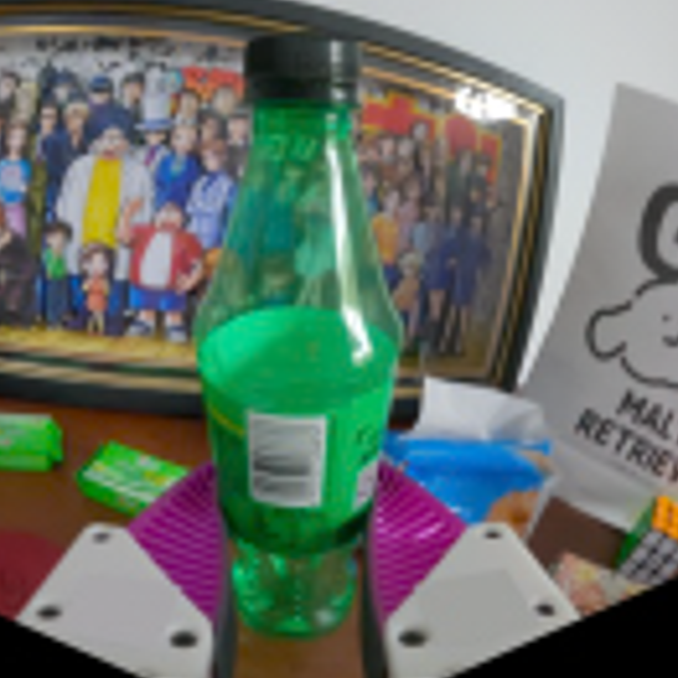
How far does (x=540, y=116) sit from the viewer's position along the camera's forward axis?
0.40 m

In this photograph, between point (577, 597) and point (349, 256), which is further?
point (577, 597)

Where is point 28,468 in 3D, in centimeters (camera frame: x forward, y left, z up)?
(25.9, 21.8, -10.1)

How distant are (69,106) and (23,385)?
0.770ft

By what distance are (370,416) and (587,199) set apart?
0.59m

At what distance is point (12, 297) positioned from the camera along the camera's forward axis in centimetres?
29.9

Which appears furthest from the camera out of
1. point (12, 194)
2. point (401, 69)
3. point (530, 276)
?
point (530, 276)

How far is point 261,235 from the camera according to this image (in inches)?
3.58

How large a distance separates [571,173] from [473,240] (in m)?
0.23

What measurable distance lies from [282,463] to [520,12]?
558mm

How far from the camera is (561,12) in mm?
415

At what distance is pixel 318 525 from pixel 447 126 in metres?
0.38

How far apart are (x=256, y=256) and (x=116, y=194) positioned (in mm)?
277

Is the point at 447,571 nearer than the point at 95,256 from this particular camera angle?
Yes

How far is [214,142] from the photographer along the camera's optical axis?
0.32m

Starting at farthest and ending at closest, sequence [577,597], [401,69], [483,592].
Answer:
[401,69] → [577,597] → [483,592]

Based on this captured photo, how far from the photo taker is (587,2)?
1.368 ft

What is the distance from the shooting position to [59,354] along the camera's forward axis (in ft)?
1.07

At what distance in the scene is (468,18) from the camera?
388 millimetres

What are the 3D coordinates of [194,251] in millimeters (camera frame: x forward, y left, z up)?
(338, 113, 68)

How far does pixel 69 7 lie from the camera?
22.9 cm

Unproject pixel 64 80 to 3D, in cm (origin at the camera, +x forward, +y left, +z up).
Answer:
(26.5, 21.5, 20.1)

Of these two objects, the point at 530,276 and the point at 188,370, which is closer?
the point at 188,370
